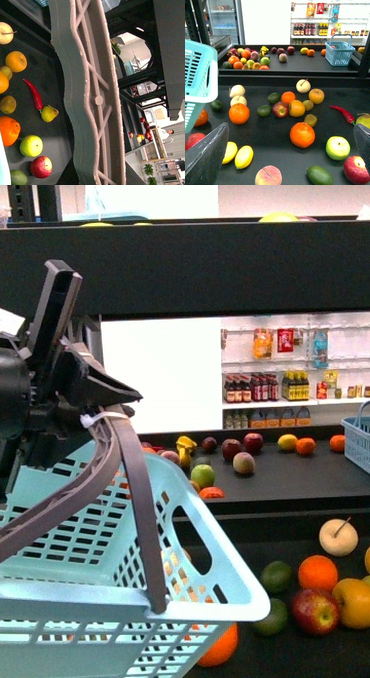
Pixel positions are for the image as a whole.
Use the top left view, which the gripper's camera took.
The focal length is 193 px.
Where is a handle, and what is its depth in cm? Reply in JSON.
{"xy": [90, 112], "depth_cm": 6.6}
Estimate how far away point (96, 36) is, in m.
0.071
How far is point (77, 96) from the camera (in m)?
0.067
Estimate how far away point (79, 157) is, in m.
0.068
